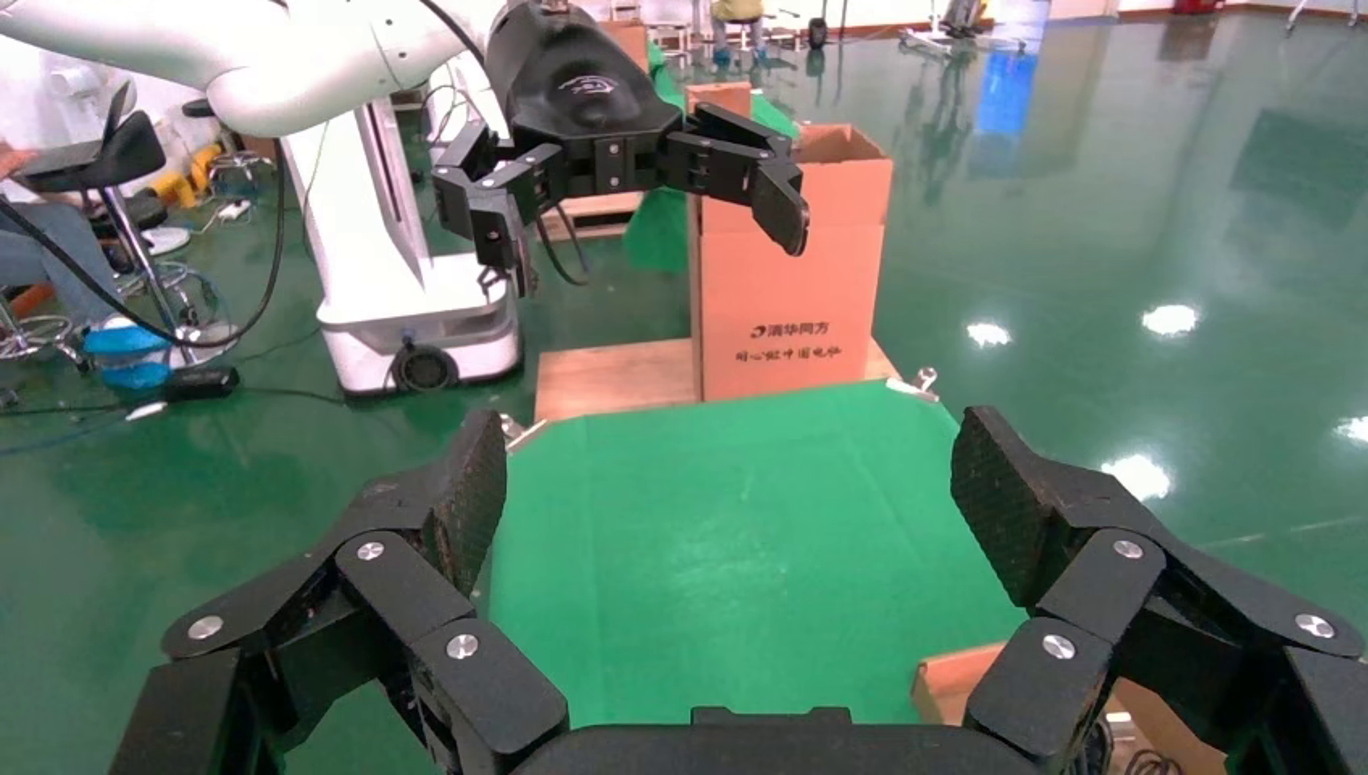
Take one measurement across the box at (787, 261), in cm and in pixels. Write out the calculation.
Real span ~ 38.8 cm
Edge pixels: (690, 265), (879, 258)
Apparent span = sqrt((879 - 690)**2 + (265 - 258)**2) = 189 px
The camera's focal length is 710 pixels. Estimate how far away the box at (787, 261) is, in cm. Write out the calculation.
Depth = focal length * real span / apparent span = 710 * 38.8 / 189 = 145.8 cm
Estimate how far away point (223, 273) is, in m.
2.883
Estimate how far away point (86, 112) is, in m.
3.315
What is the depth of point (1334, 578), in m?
1.377
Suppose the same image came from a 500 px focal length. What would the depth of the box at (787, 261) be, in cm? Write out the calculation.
Depth = focal length * real span / apparent span = 500 * 38.8 / 189 = 102.6 cm
